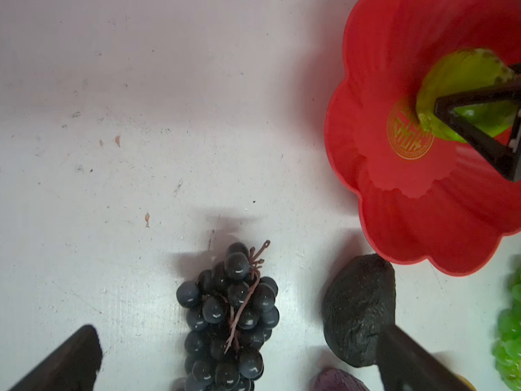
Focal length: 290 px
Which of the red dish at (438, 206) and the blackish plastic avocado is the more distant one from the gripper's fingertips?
the red dish
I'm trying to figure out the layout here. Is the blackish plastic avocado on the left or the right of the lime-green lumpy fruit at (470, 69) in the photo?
left
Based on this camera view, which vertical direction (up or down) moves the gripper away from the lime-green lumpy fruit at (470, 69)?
down
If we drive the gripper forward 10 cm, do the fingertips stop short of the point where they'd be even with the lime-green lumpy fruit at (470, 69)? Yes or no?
yes
